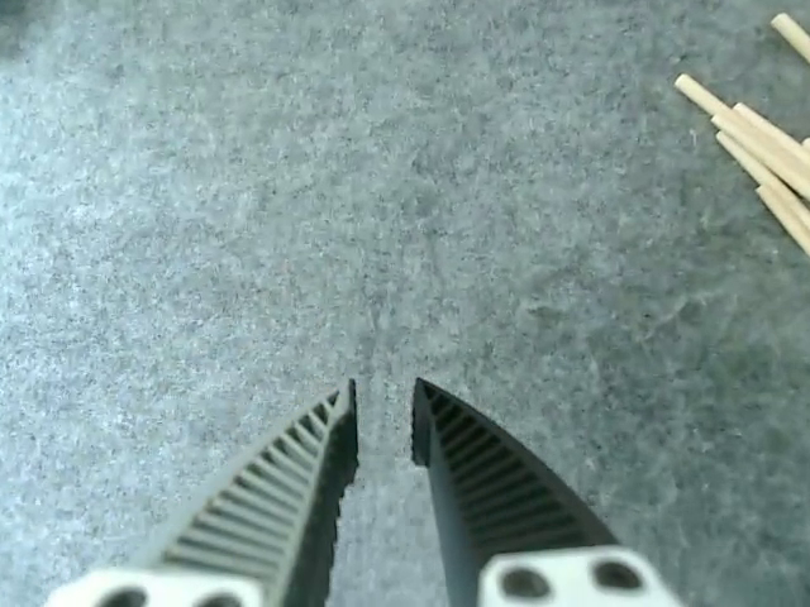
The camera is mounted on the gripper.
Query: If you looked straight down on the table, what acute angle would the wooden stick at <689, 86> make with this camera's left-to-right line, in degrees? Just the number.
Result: 52
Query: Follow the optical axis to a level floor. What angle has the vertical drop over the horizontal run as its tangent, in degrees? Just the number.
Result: 73
